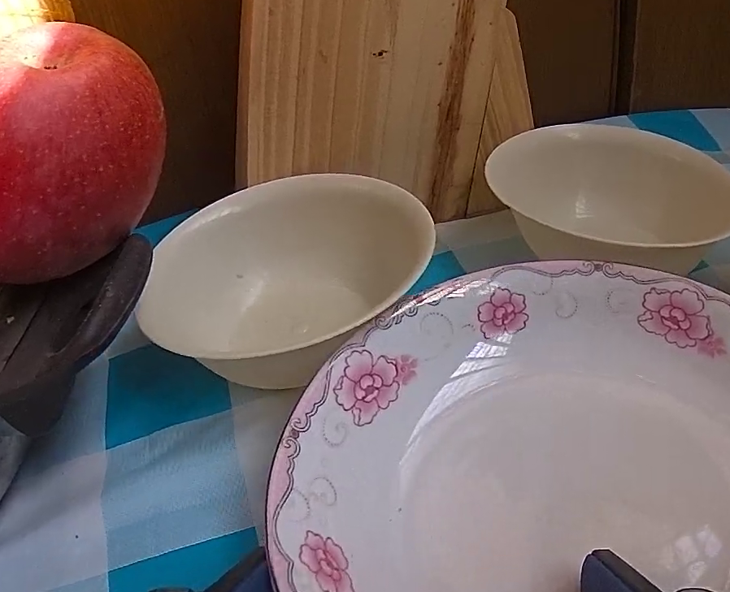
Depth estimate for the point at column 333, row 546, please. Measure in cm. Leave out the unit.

13.8

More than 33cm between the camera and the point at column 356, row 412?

no

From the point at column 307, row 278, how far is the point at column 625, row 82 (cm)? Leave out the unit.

26.4

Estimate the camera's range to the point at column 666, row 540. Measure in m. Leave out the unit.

0.143

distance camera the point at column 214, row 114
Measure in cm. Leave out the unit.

32.3

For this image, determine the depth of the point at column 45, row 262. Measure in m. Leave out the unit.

0.161

